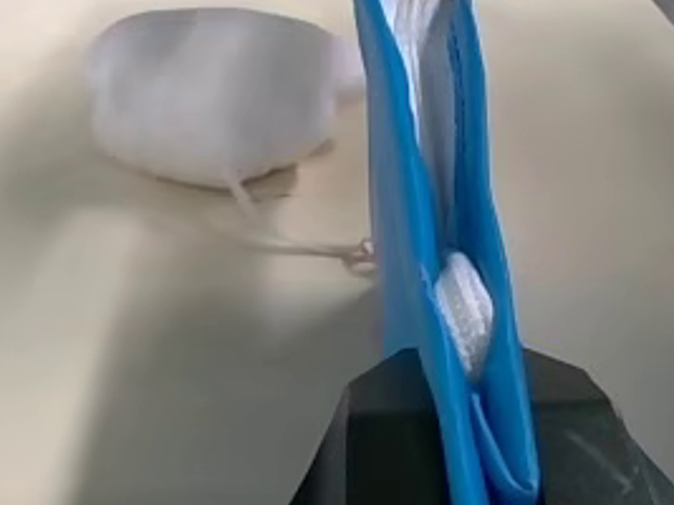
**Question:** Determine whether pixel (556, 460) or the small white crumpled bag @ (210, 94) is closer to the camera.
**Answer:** pixel (556, 460)

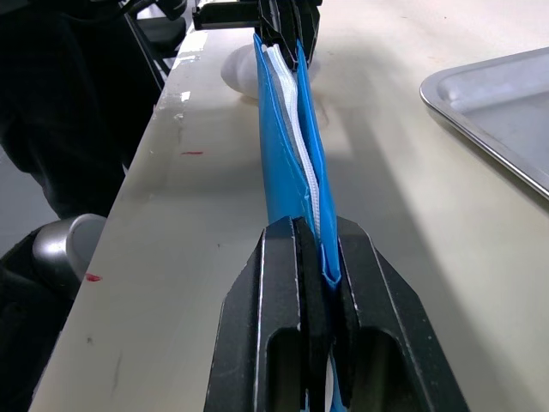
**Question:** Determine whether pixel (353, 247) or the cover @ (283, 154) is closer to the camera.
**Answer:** pixel (353, 247)

